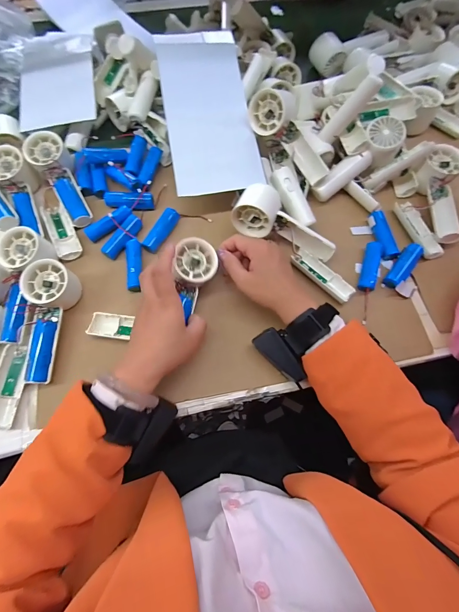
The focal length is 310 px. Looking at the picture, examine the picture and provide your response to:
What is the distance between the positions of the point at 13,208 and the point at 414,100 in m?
0.614

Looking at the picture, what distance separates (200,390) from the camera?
0.387 meters

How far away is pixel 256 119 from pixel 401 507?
0.499m

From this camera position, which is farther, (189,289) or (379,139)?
(379,139)

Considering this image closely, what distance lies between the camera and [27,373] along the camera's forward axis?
0.365 meters

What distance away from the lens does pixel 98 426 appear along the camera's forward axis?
0.280 metres

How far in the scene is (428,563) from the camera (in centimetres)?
23.4

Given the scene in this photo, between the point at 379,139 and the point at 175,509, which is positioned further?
the point at 379,139

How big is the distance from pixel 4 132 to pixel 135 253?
1.004 feet

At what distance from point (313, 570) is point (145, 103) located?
0.612 meters

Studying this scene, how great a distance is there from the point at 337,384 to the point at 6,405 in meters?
0.386

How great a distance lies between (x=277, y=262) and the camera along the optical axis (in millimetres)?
373

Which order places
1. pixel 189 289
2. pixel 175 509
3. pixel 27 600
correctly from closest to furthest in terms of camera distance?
pixel 27 600
pixel 175 509
pixel 189 289

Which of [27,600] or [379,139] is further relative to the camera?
[379,139]

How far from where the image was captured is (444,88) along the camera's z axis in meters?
0.549

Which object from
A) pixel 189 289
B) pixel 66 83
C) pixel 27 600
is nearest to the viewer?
pixel 27 600

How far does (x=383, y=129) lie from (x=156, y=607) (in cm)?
57.7

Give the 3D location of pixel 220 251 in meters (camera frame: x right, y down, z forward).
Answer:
(-0.013, -0.074, 0.397)

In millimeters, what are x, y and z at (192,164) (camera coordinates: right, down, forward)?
(-55, -208, 436)

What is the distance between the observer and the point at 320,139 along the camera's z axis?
46.1 cm

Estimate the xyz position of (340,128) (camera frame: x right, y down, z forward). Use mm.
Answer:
(161, -263, 449)

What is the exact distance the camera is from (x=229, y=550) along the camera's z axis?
27.3 centimetres

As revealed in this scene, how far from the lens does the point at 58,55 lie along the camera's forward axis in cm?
52.0
